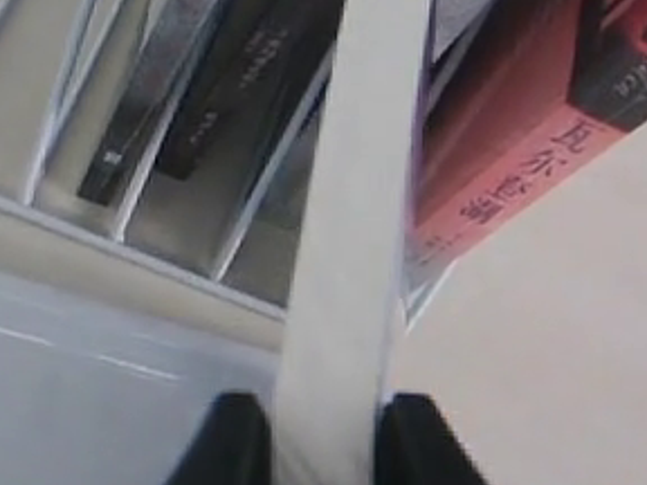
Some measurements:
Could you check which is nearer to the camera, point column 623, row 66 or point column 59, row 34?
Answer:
Point column 623, row 66
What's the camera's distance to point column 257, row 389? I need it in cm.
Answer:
33.2 cm
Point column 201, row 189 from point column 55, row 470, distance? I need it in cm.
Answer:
10.3 cm
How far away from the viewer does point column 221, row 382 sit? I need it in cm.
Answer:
33.1 cm
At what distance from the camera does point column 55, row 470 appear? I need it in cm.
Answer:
30.6 cm
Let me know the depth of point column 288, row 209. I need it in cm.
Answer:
35.6 cm
